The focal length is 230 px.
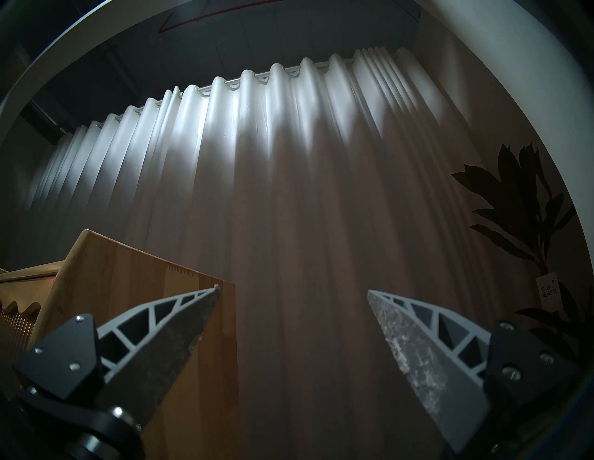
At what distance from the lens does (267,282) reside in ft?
3.167

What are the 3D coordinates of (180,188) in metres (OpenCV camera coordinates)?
(-0.642, -0.223, 1.241)

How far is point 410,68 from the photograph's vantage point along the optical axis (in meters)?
1.378

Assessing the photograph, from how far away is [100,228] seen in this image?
1182 mm

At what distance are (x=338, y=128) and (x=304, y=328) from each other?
3.501ft

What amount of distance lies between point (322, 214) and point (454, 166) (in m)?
0.721

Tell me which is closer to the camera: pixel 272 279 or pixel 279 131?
pixel 272 279

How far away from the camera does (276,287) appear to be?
3.130ft

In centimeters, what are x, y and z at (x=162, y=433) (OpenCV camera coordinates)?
(-13.5, 21.2, 18.3)

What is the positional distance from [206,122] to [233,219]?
746mm

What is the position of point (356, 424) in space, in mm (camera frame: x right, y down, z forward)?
(217, 682, 679)

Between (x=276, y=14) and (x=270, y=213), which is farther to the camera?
(x=276, y=14)

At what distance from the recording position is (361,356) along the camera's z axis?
2.535 feet

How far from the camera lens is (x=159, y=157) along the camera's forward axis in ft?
4.367

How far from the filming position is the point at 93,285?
0.554 ft

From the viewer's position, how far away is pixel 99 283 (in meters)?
0.176

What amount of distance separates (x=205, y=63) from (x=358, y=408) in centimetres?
434.0

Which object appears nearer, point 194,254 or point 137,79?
point 194,254

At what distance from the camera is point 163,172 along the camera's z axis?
1.284 m

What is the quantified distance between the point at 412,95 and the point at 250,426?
185.6 centimetres

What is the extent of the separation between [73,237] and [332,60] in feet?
6.888

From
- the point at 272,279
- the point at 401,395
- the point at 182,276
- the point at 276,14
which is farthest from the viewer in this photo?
the point at 276,14

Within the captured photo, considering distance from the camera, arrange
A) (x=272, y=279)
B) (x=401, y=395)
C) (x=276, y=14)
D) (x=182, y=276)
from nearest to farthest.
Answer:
(x=182, y=276), (x=401, y=395), (x=272, y=279), (x=276, y=14)
